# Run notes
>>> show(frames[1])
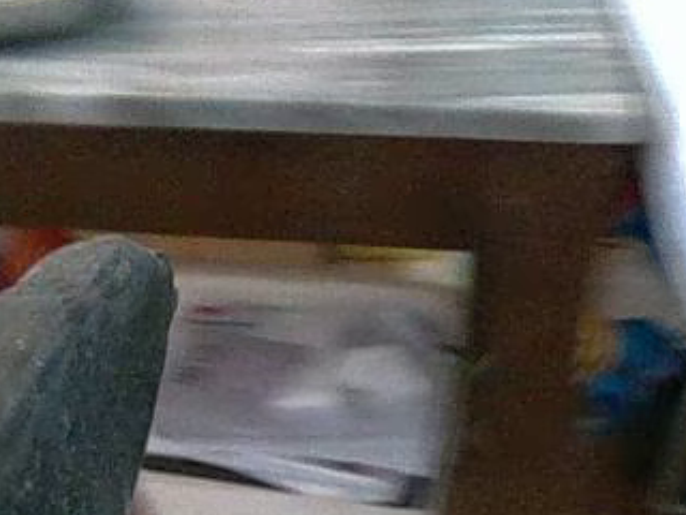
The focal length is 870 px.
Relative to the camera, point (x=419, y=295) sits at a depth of ninety-seven centimetres.
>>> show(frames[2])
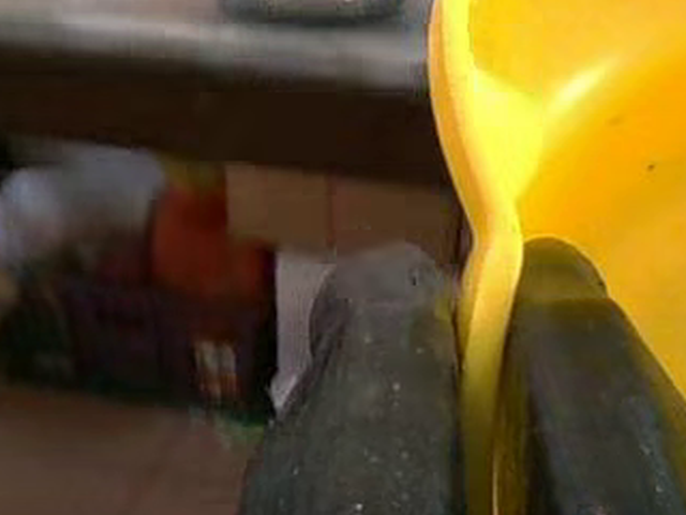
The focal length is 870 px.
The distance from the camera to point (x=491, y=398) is seven centimetres.
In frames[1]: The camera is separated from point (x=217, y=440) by eighty-four centimetres.
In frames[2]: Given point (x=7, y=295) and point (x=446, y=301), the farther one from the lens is point (x=7, y=295).
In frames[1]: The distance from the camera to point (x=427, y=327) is ninety-six centimetres.
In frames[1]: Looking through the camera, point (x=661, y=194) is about thirty-six centimetres away.
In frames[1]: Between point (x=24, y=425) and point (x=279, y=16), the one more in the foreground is point (x=24, y=425).
